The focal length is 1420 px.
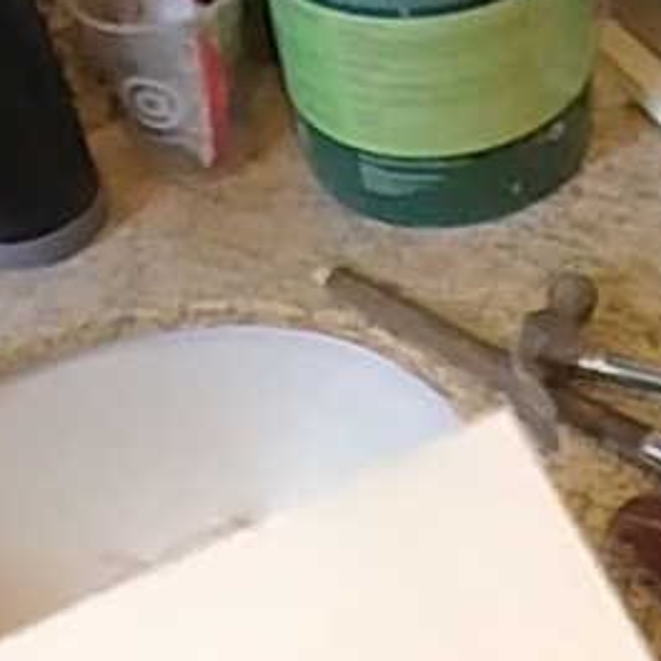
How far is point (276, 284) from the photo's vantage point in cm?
73.9

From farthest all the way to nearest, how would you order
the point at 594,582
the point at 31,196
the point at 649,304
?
the point at 31,196 > the point at 649,304 > the point at 594,582

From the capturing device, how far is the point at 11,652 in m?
0.49

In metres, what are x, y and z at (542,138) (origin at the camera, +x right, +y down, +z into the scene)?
(0.108, -0.098, 0.717)

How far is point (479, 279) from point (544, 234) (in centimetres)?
4.6

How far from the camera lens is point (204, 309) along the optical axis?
743mm

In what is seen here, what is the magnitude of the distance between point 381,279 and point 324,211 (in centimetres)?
6.9

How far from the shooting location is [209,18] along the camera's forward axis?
713 millimetres

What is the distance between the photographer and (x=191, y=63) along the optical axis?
733 mm

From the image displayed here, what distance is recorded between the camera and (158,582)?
50.3cm

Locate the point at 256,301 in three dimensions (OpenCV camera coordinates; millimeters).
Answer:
(-38, -15, 740)

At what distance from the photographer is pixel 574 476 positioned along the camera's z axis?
2.064ft

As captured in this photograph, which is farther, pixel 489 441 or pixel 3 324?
pixel 3 324

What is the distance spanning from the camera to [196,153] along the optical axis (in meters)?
0.79

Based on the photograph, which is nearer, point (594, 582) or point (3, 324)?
point (594, 582)

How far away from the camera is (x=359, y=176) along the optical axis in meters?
0.74

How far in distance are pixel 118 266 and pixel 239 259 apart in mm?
66

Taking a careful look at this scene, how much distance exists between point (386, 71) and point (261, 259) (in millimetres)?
132

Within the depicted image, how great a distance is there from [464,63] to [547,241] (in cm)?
11.3

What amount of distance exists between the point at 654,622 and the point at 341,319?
231mm

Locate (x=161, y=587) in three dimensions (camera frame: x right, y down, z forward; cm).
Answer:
(-5.9, 9.0, 50.2)

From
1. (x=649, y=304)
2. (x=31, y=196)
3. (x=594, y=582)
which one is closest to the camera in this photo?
(x=594, y=582)
